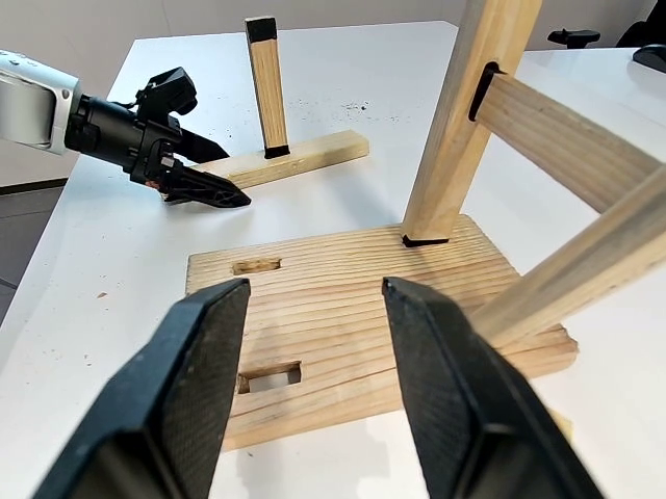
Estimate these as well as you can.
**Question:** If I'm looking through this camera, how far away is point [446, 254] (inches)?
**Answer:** 9.2 inches

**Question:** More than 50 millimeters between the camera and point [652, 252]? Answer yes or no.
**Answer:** Yes

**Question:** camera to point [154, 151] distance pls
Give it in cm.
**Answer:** 26.1 centimeters

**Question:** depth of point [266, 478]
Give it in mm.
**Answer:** 163 millimeters

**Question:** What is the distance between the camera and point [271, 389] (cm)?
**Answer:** 17.5 centimeters

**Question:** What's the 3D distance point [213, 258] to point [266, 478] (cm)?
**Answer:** 14.6 centimeters

